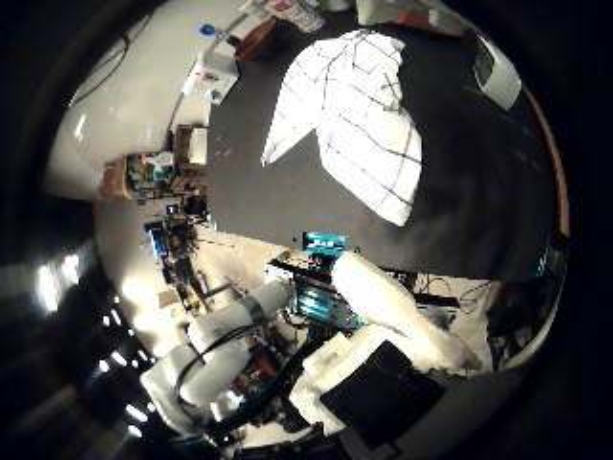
Compare the depth of point [173, 275] and point [299, 183]; which is closer to the camera?
point [299, 183]

Estimate depth: point [261, 338]. Roughly is fine. Write numbers in words.
two hundred twenty-four centimetres

What is the depth value of point [341, 161]? Roughly is fine. Write numbers in words.
twenty-three centimetres

point [305, 207] vs point [238, 110], which is further away
point [238, 110]

In this picture, how far from the camera is point [297, 112]? Roughly is fine. Write numbers in words.
twenty-six centimetres

